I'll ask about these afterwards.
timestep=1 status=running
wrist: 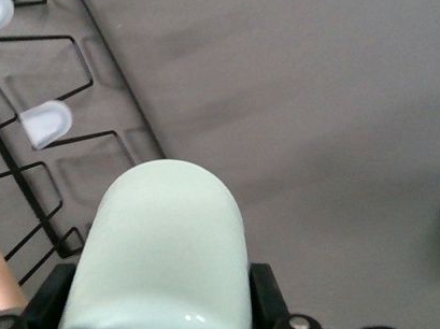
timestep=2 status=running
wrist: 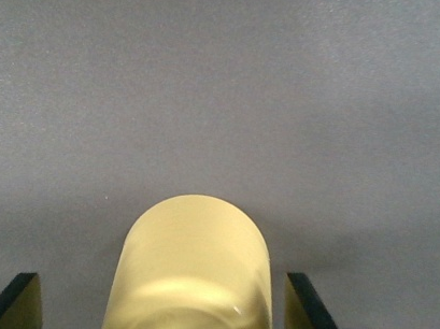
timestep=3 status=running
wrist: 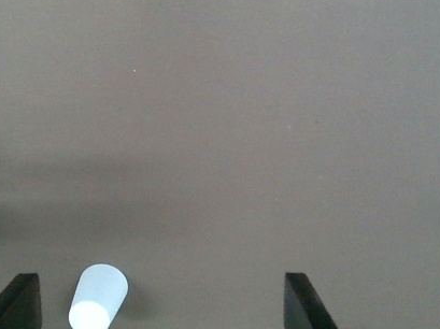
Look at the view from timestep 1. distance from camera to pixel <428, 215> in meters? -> About 0.393 m.
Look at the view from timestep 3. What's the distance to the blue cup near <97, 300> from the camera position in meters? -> About 0.562 m.
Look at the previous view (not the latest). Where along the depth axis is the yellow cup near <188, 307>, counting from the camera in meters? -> About 0.129 m.
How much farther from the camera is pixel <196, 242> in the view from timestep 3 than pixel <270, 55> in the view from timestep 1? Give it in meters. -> 0.276 m.
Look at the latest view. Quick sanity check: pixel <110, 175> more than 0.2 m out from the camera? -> Yes.
